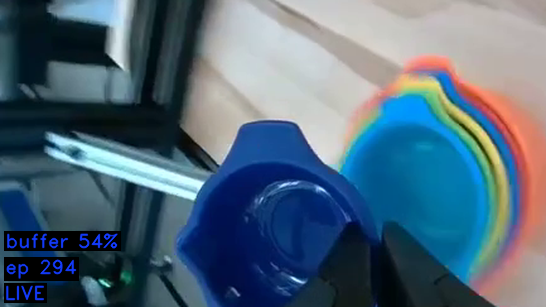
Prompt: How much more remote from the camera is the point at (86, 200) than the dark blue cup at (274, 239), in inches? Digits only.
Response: 116.6

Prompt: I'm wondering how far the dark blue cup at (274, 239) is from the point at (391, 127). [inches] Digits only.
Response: 2.5

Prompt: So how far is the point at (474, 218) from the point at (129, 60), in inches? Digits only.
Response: 14.7

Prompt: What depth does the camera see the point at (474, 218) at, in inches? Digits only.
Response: 5.1

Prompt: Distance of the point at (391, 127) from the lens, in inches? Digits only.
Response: 5.9

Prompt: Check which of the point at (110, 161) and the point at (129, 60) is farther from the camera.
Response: point at (129, 60)

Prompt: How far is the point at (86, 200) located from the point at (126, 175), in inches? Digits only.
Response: 118.6

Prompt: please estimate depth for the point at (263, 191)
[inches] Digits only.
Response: 4.7

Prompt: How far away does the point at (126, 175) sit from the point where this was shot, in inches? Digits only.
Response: 13.3

